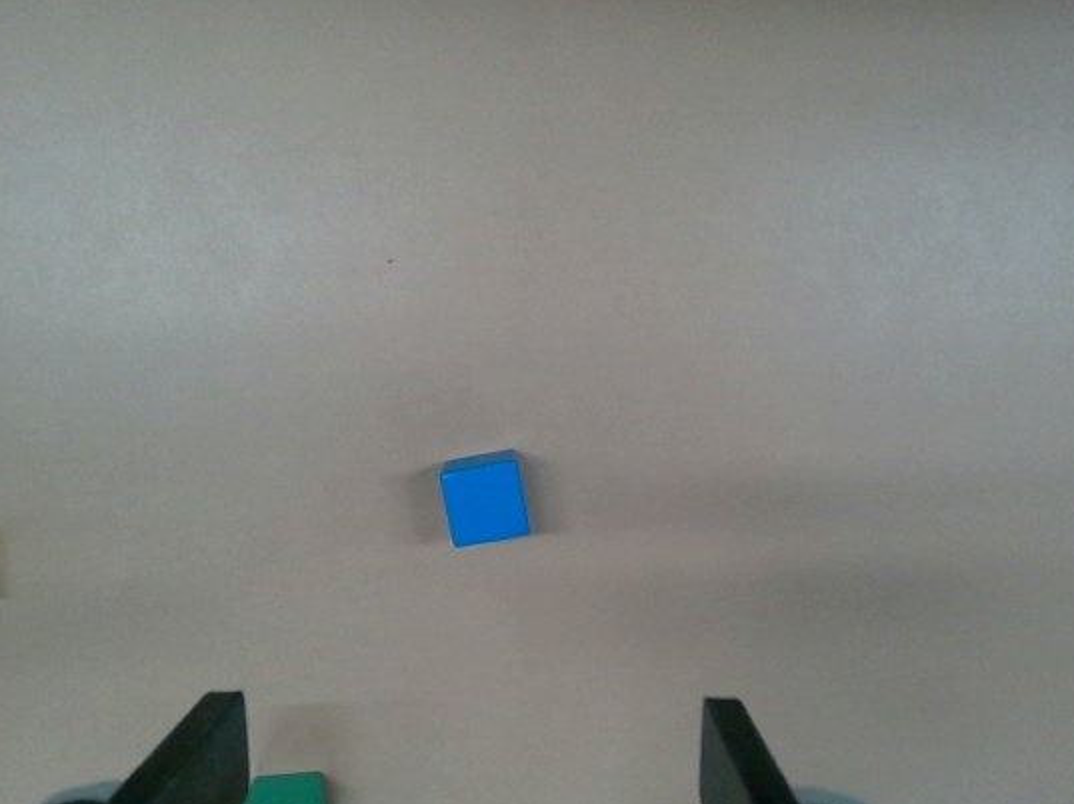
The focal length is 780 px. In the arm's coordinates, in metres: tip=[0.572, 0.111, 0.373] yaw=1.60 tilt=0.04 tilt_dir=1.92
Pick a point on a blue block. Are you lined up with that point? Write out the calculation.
Blue block: at (485, 503)
Going straight down, the gripper lands at: (490, 476)
Offset right in the picture ≈ -0.004 m
Offset up in the picture ≈ -0.018 m
Picture right, in the arm's axes = (cos(yaw), sin(yaw)) = (cos(1.60), sin(1.60)) = (-0.029, 1.000)
Picture up, in the arm's axes = (-sin(yaw), cos(yaw)) = (-1.000, -0.029)
Move = offset right × picture right + offset up × picture up = -0.004 × (-0.029, 1.000) + (-0.018) × (-1.000, -0.029) = (0.018, -0.003) m
Target = tip + move = (0.572, 0.111) + (0.018, -0.003) = (0.590, 0.108) m
Length of the move = √(0.018² + (-0.003)²) = 0.018 m
Lined up (within 0.02 m)? 0.018 < 0.02, so yes
